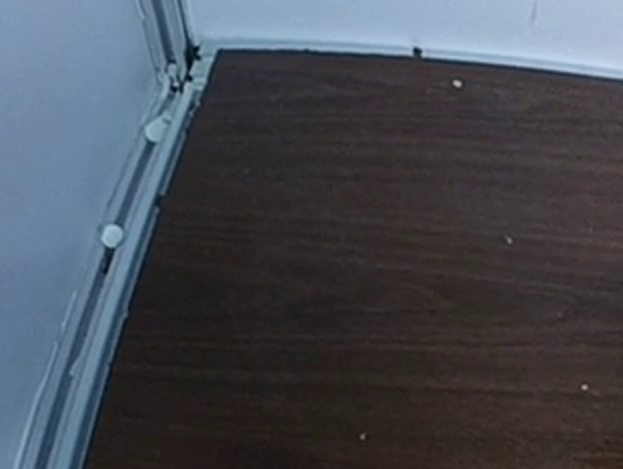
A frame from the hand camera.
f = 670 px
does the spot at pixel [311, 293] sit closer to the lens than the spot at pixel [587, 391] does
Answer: no
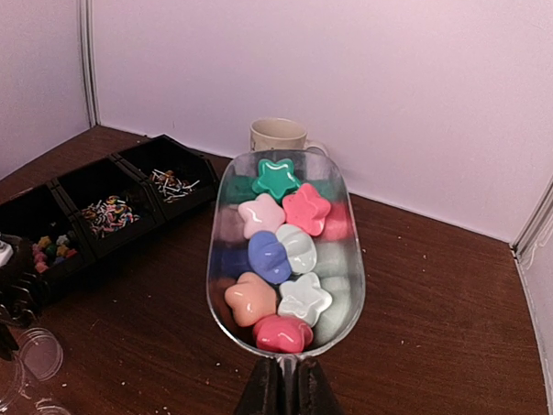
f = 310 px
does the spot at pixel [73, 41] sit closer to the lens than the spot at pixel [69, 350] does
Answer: no
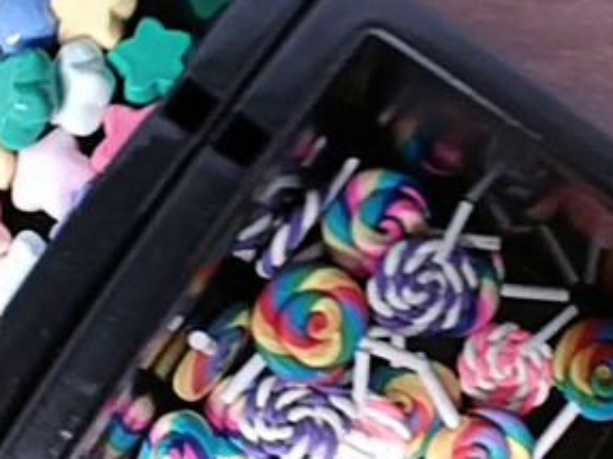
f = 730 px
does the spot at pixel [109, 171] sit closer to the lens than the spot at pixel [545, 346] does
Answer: yes
